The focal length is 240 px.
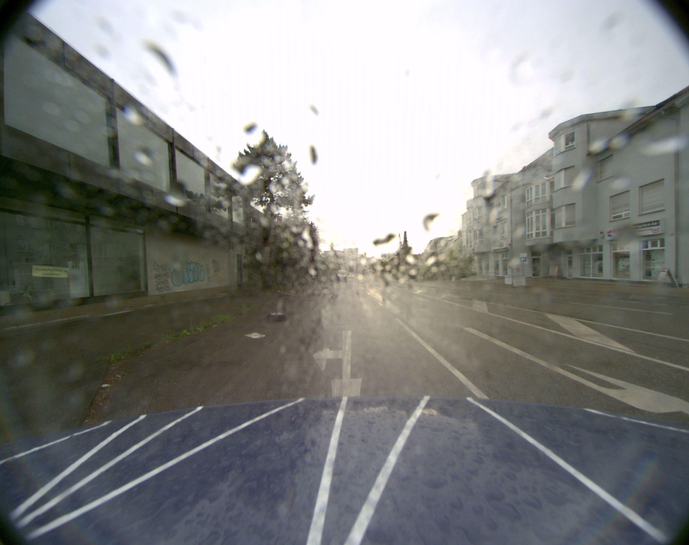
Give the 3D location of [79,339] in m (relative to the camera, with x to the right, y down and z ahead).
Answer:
(-6.35, 1.53, 5.75)

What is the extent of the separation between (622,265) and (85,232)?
92.3ft

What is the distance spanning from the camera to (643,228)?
46.7 ft

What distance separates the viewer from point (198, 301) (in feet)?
43.5

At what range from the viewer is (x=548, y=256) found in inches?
896

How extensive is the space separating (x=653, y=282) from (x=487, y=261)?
1697 cm

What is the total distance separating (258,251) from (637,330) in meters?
21.7

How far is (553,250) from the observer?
74.4 ft

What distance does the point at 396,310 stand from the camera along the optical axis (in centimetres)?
1039

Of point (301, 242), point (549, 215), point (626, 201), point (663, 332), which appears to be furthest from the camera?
point (301, 242)

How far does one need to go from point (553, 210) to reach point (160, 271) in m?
29.1

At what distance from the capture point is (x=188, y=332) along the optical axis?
6.28m

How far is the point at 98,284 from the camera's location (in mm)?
9637

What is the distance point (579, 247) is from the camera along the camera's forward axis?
63.9 feet

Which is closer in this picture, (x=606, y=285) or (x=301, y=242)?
(x=606, y=285)

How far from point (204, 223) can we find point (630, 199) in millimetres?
24970

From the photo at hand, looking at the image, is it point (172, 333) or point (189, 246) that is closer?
point (172, 333)

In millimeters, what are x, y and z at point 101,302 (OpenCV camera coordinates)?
(-8231, 917, 8150)

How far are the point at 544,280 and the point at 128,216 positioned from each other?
2826 centimetres

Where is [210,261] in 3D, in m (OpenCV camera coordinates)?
(-8.23, -0.86, 14.74)

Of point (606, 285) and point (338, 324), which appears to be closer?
point (338, 324)

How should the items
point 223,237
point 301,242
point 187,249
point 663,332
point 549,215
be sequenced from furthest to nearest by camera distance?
point 301,242, point 549,215, point 223,237, point 187,249, point 663,332

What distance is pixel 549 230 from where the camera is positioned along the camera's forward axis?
67.1 ft
